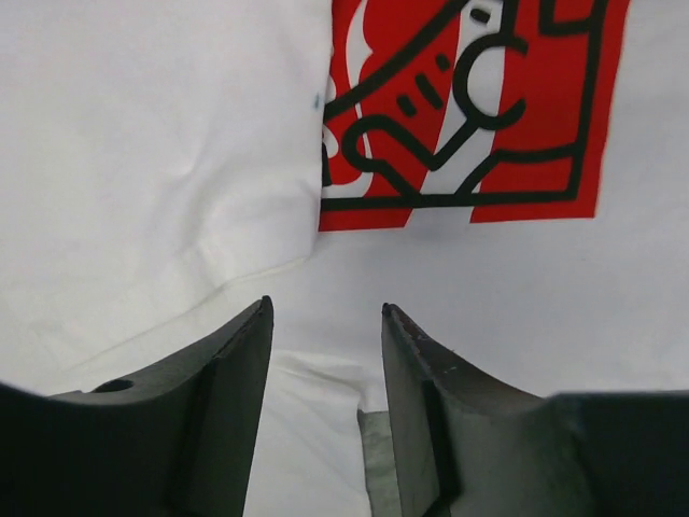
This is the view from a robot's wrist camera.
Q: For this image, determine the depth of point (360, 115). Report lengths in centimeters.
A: Roughly 20.3 cm.
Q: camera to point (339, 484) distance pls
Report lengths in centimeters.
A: Looks like 28.3 cm.
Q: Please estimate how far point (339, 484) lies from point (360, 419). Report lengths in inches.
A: I'd say 2.2 in.
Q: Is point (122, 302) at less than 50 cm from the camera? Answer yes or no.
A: yes
